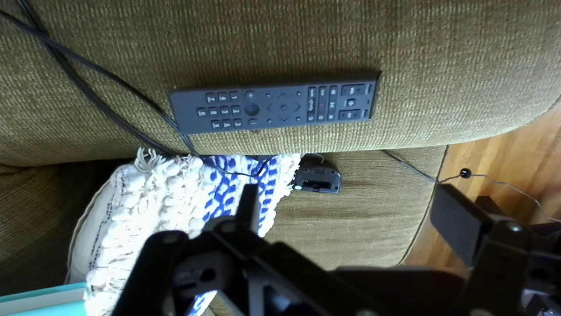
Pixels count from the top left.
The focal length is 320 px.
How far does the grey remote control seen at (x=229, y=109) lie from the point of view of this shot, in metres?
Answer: about 0.269 m
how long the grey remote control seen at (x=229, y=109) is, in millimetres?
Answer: about 169 mm
